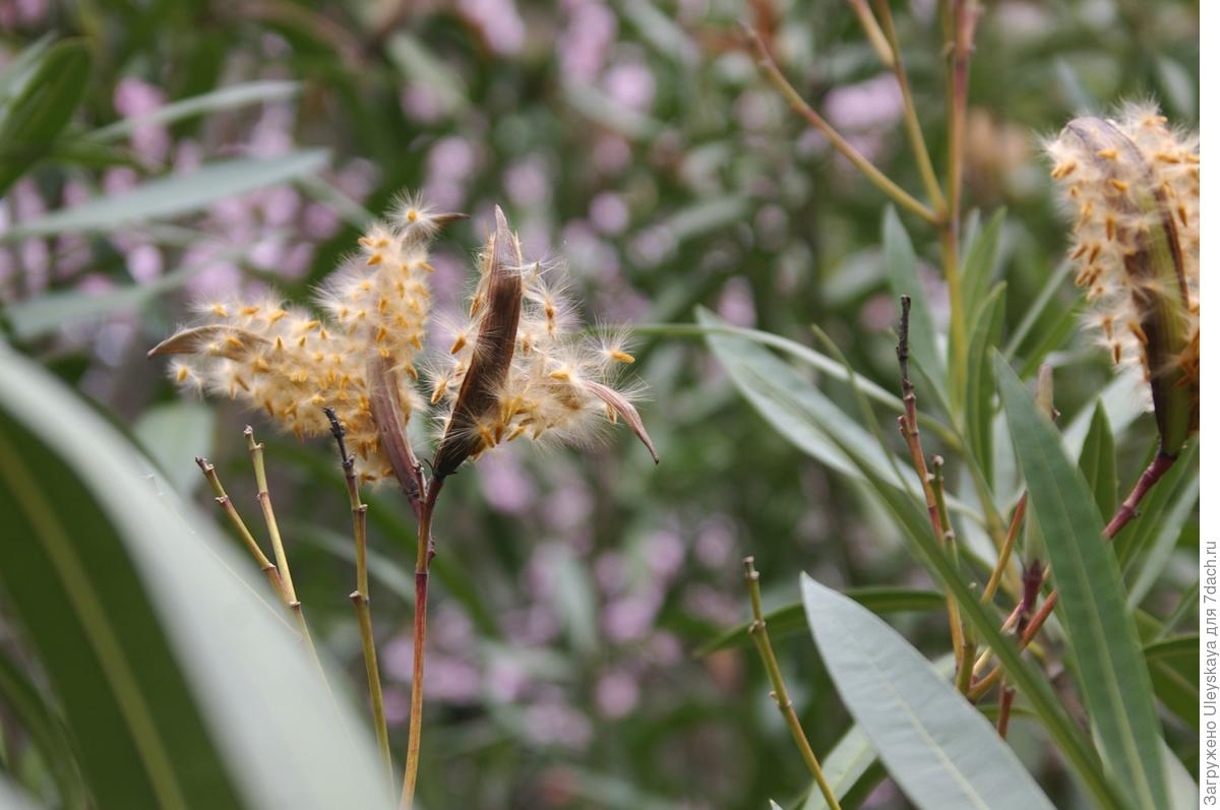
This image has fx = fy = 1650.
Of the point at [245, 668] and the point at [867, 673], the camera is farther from the point at [867, 673].
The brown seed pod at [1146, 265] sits 395 mm from the camera.
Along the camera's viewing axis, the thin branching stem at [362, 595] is 377 mm out.
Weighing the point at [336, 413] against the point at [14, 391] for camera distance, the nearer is the point at [14, 391].
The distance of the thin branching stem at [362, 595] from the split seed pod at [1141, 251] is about 202 mm.
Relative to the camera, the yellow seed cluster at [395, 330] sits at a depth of 398 mm.
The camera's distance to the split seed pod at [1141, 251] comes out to 395 mm.
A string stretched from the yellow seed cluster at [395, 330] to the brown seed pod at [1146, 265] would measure 181 mm.
